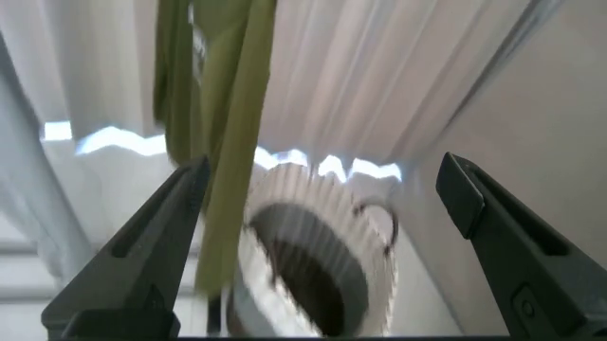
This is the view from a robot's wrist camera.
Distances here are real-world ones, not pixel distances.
* **Euclidean distance pixel (439, 232) to pixel (399, 156):** 0.47 m
* **pixel (438, 260) camera depth:** 1.33 m
* **estimated depth of pixel (92, 220):** 1.02 m
* **closer one (pixel (399, 156), pixel (27, 78)):** Pixel (27, 78)
* **depth reading for pixel (148, 68):** 1.11 m
* **camera depth of pixel (494, 58):** 1.27 m
* **distance from camera to pixel (439, 232):** 1.36 m
* **pixel (438, 260) / pixel (27, 78) distance:** 1.77 m
